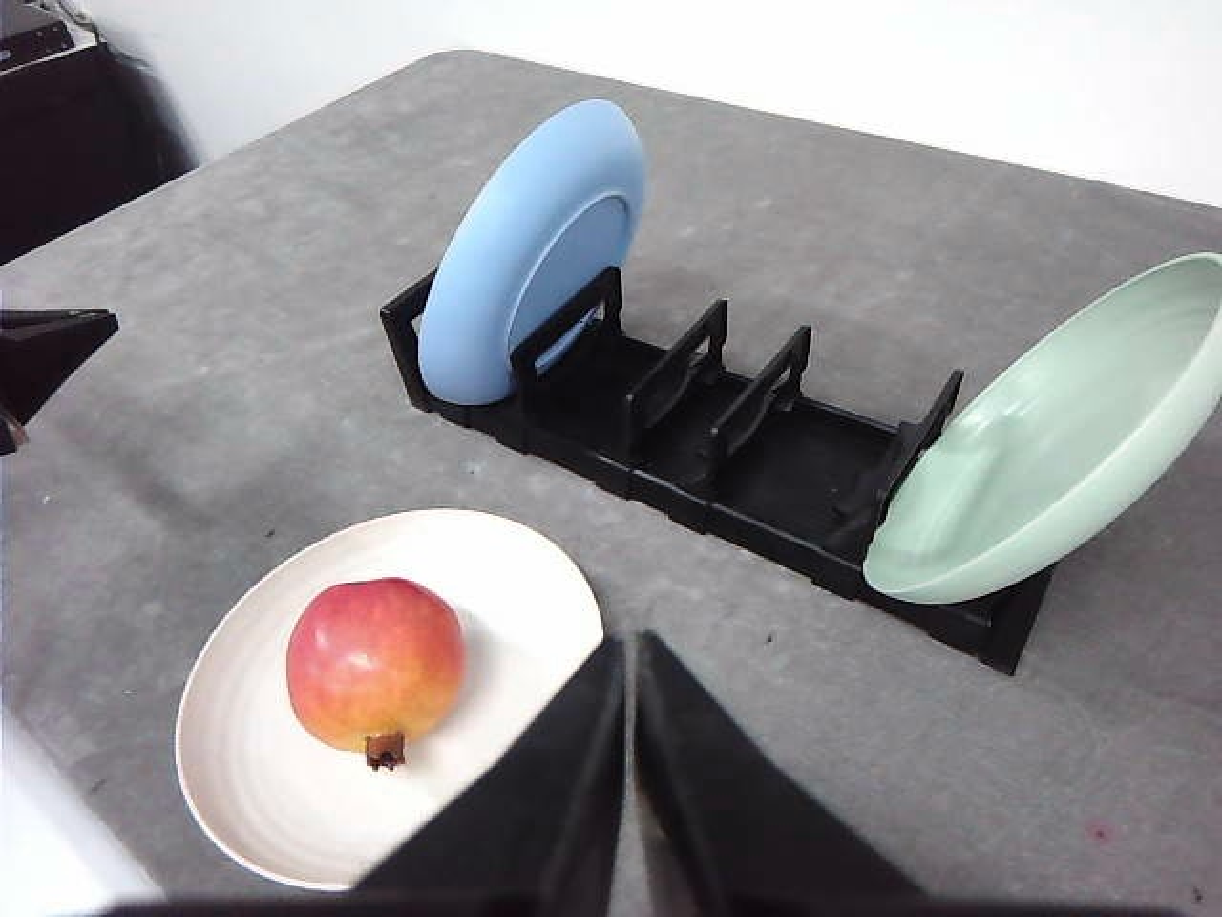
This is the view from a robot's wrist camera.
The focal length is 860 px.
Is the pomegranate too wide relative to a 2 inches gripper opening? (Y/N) Y
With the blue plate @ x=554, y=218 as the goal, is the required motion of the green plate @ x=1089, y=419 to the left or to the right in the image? left
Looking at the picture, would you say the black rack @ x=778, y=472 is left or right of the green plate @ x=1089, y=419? left
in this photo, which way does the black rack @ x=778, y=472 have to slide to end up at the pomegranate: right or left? left
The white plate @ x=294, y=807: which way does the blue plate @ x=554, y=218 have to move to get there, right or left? left
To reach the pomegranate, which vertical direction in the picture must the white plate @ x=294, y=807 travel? up
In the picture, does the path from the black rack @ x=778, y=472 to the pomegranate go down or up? down
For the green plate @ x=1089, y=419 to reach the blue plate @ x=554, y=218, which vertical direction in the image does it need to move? up
